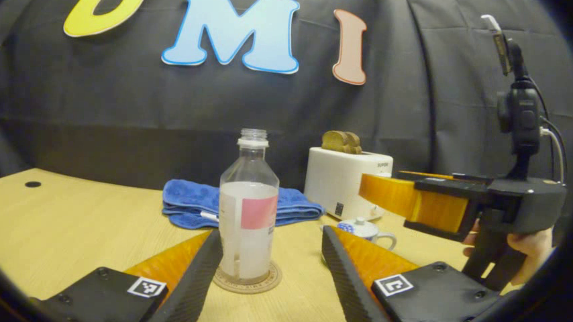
- How do the coaster at (248, 282) and the small white teapot at (369, 230) compare, which is closer to the camera?
- the coaster
- What does the bottle at (248, 215) measure across?
- approx. 5.6 cm
